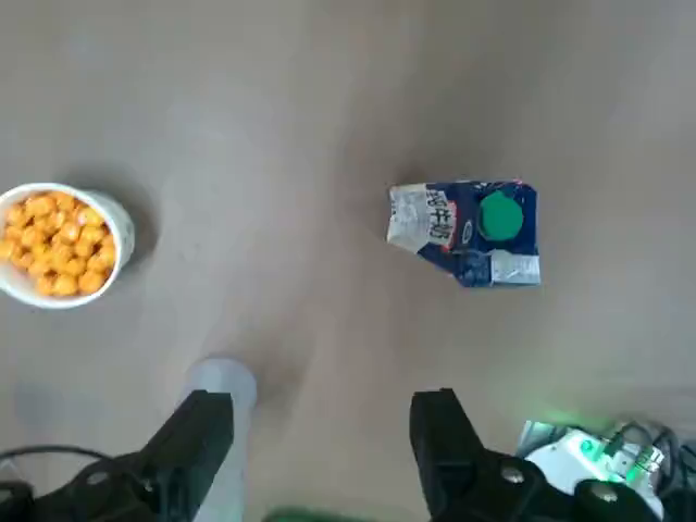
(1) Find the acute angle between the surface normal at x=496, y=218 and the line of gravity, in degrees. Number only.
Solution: 12
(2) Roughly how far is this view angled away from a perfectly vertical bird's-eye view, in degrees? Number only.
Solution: 15
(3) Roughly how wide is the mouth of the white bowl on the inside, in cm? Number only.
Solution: 11.0
